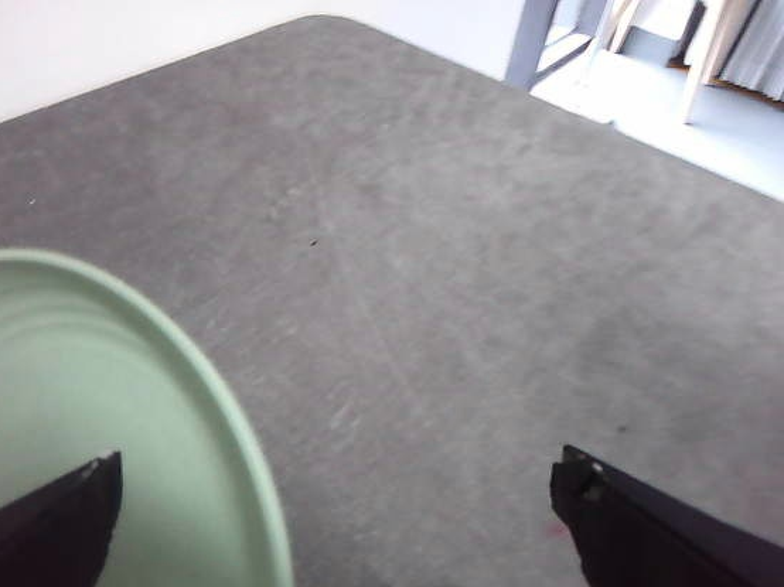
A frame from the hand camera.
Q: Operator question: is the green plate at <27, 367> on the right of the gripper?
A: no
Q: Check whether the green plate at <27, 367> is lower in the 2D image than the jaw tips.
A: no
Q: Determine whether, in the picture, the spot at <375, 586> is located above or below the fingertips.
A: below
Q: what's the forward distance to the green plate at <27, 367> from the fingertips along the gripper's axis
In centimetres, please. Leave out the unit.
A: 9.1
